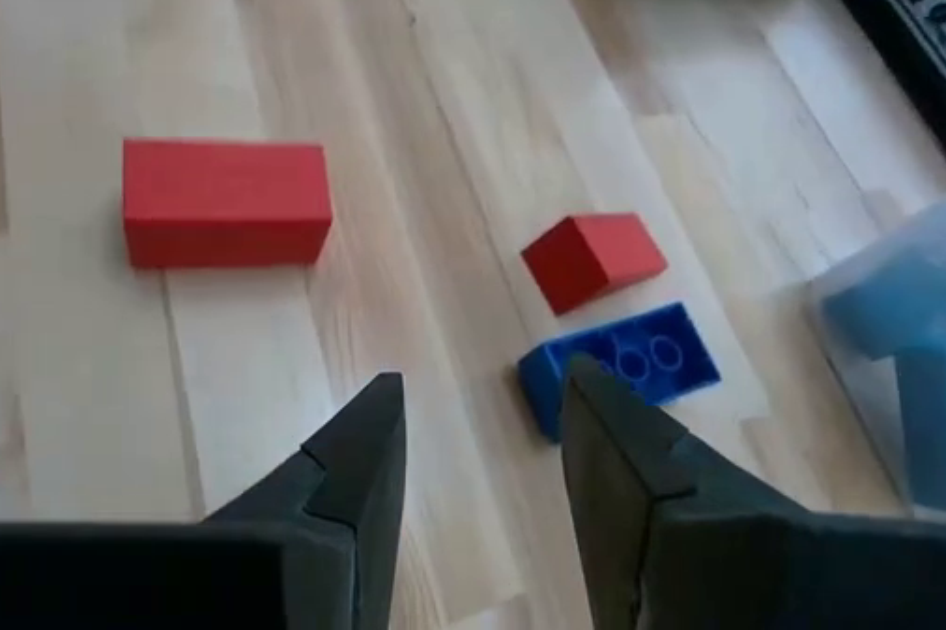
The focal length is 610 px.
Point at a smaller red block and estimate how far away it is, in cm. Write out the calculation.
Location: (593, 262)
Opposite edges: (575, 215), (608, 292)
Size in the image = √((608 - 575)² + (292 - 215)²) = 84 px
Real size ≈ 3.1 cm
Distance from the camera = focal length × real size / size in the image = 610 × 3.1 / 84 = 22.5 cm
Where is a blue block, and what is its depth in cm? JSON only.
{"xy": [627, 361], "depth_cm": 21.1}
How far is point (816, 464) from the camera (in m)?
0.238
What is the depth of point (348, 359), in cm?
20.1
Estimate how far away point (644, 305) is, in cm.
24.6
